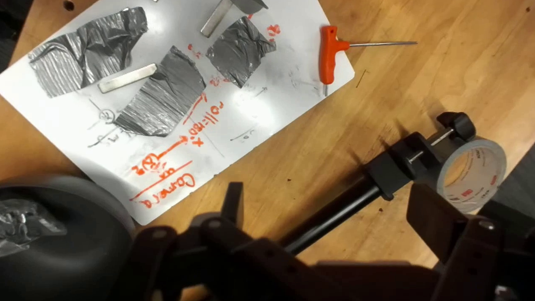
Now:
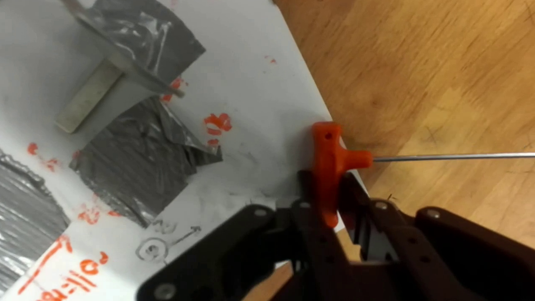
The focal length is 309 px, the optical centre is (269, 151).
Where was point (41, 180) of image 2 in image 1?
[193, 63]
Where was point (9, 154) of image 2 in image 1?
[180, 50]
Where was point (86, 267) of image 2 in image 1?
[213, 110]
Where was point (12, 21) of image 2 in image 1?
out of view
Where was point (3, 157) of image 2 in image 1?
[178, 52]
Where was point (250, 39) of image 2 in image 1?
out of view
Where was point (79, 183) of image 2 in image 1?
[210, 64]
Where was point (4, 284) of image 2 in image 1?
[177, 119]
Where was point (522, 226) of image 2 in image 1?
[445, 88]
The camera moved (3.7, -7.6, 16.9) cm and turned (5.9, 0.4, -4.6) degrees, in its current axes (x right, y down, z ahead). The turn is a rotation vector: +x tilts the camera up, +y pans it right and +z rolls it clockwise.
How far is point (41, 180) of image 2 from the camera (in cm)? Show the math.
Same point in image 1: (193, 63)
Lens distortion: small
With the camera's turn undone = (193, 63) rotated by (-5.9, -0.4, 4.6) degrees = (198, 91)
Shift in x = 198 - 41 = 157 px
Pixels from centre = 198 - 269 = -71 px
Depth = (focal length * move right - pixels from centre * move ahead) / shift = (309 * 3.7 - (-71) * 16.9) / 157 = (1143.3 - (-1199.9)) / 157 = 2343.2 / 157 = 14.9 cm
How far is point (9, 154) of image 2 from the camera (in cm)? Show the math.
Same point in image 1: (180, 50)
Lens distortion: small
With the camera's turn undone = (180, 50) rotated by (-5.9, -0.4, 4.6) degrees = (187, 77)
Shift in x = 187 - 9 = 178 px
Pixels from centre = 187 - 269 = -82 px
Depth = (focal length * move right - pixels from centre * move ahead) / shift = (309 * 3.7 - (-82) * 16.9) / 178 = (1143.3 - (-1385.8)) / 178 = 2529.1 / 178 = 14.2 cm
